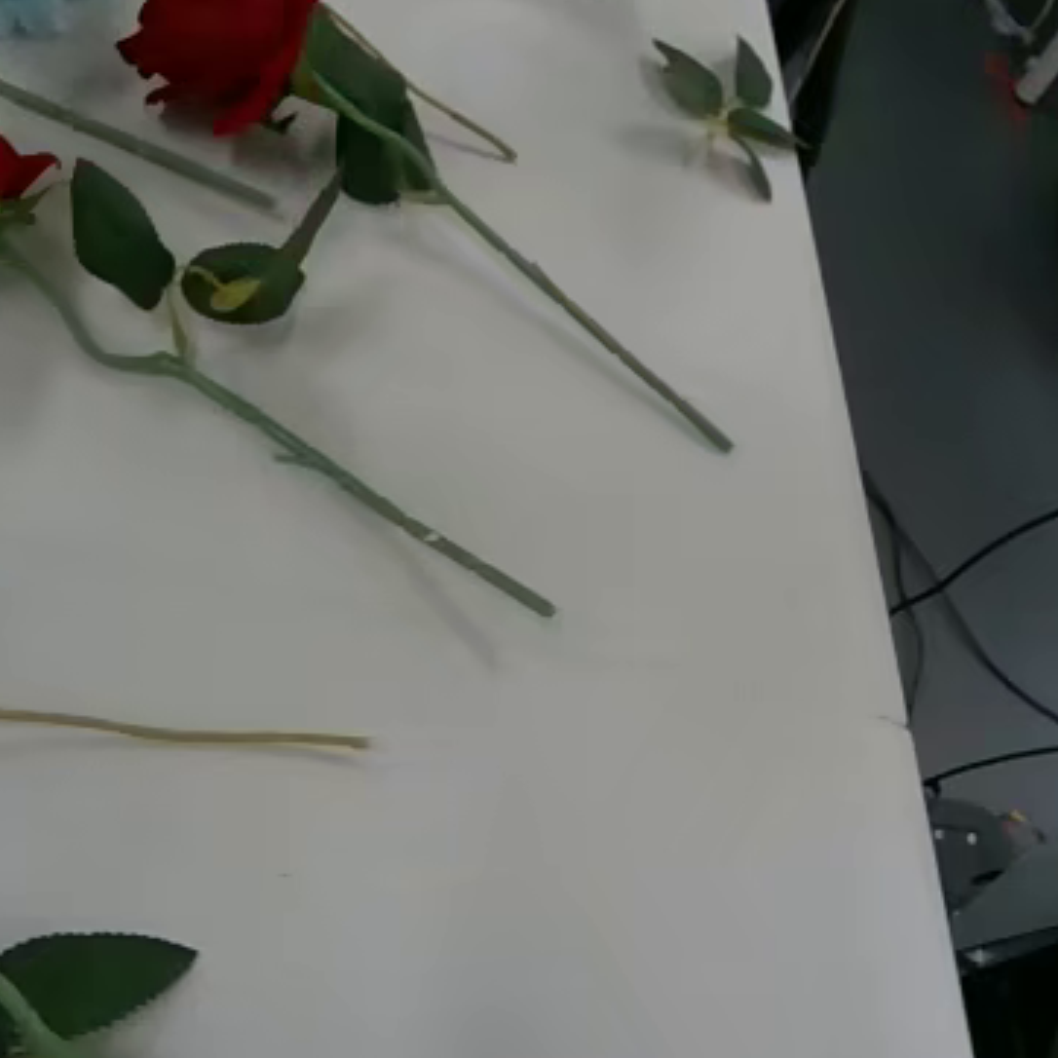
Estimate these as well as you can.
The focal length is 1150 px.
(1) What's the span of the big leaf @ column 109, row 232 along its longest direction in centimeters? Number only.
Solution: 4.4
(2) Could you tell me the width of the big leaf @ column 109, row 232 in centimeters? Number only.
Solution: 2.9
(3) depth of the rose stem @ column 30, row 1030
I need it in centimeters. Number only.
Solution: 26.6
